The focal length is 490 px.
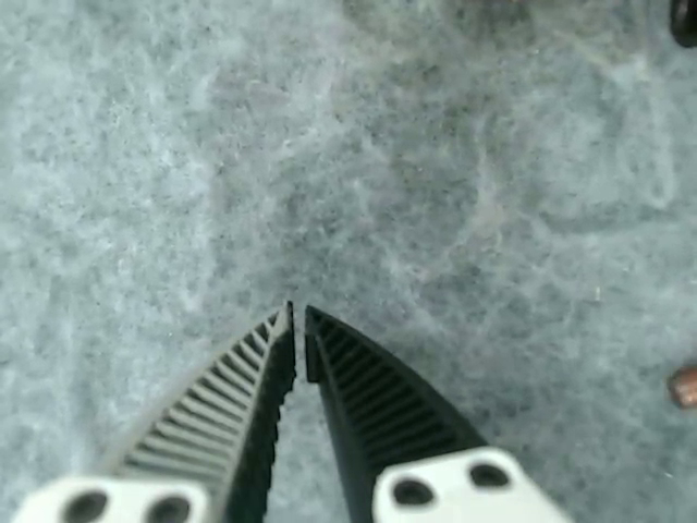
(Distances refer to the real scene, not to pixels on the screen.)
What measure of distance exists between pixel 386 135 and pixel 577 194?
50 mm

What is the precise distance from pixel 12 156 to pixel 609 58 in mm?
156

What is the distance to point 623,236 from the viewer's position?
0.122 metres

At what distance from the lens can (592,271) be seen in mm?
123

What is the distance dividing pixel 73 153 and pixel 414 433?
0.370 feet

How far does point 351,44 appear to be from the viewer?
0.409ft

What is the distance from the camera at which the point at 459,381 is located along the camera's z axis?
12.7cm

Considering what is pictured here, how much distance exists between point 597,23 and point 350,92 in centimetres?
6.2

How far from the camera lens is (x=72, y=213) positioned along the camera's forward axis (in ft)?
0.432

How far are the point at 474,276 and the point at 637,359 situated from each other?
45 millimetres

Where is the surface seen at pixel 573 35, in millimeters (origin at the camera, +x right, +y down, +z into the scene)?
(55, -56, 121)

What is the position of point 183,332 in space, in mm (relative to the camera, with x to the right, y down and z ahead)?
(-44, 18, 131)

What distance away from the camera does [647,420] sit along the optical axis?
124 millimetres

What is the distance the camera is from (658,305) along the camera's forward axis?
0.402 feet

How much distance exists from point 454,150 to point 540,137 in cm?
2.1

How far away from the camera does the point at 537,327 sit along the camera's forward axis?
4.91 inches

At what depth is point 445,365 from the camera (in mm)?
127

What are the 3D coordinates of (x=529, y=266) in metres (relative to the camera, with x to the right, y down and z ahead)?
(0.046, 0.000, 0.124)
